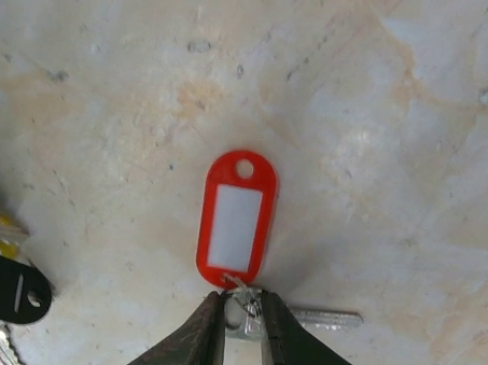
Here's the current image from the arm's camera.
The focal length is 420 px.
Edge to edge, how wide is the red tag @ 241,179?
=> 2.2 cm
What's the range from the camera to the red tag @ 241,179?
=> 13.3 cm
